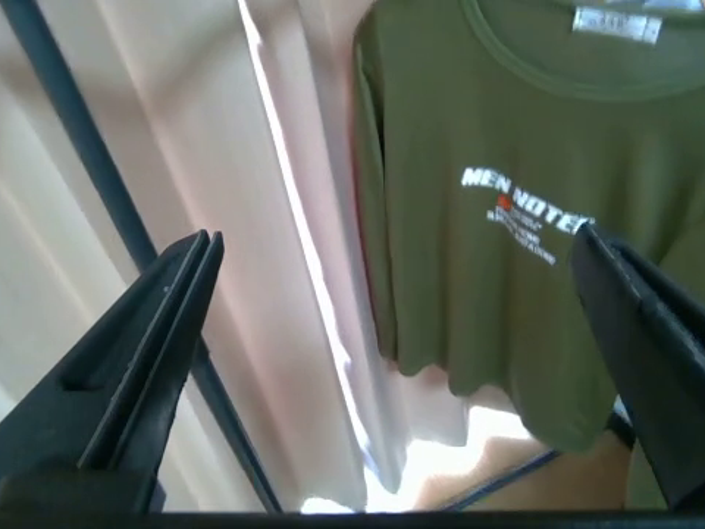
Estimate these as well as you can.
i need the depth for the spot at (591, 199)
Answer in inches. 14.0 inches.
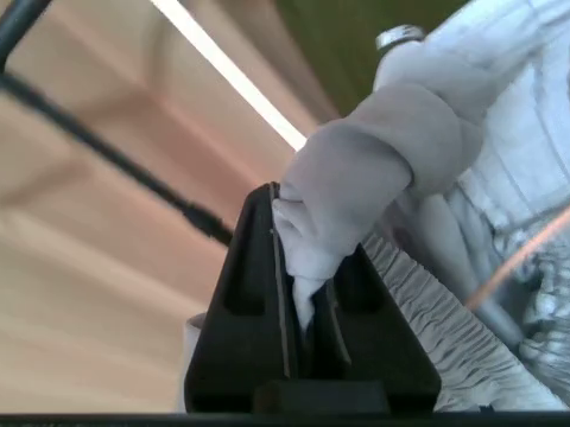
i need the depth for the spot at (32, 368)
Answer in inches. 28.7 inches.
